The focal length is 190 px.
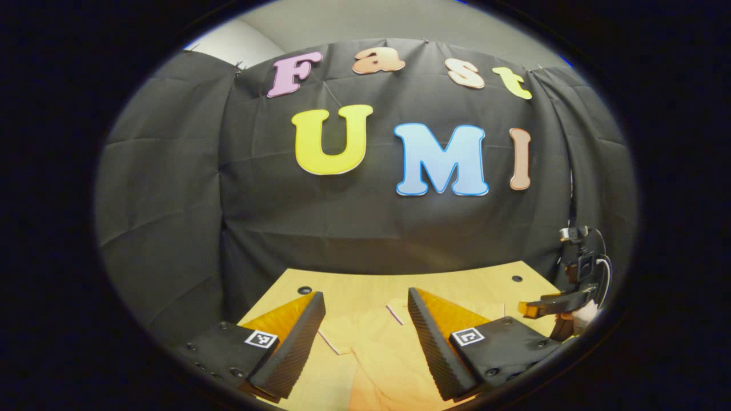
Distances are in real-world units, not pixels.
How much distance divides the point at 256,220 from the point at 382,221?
0.59 m

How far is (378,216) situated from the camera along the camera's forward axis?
2.413ft

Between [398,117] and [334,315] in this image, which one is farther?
[398,117]

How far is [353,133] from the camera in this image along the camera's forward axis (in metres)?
0.70

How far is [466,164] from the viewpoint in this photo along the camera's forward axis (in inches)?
25.85

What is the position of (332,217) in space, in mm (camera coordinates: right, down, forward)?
(-143, 31, 750)

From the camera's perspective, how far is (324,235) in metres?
0.76

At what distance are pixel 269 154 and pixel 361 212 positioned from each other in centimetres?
53.1

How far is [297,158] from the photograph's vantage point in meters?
0.72

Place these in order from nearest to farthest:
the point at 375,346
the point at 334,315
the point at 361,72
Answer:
the point at 375,346 → the point at 334,315 → the point at 361,72

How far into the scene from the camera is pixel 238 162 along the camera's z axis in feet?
2.42

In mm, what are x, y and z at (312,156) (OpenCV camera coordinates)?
(-230, -260, 720)

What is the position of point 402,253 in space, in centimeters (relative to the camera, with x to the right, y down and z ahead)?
(15.4, 20.9, 74.9)

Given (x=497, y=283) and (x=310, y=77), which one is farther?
(x=310, y=77)

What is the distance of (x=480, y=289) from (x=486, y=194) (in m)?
0.46

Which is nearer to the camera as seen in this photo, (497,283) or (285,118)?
(497,283)

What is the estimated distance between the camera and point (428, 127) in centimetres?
65.1

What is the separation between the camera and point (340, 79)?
67.4cm

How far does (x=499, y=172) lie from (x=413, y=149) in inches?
16.81

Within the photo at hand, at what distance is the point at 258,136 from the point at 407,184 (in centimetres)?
76.4

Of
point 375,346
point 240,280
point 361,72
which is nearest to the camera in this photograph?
point 375,346

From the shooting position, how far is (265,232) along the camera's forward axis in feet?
2.51

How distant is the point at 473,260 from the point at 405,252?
1.145 ft
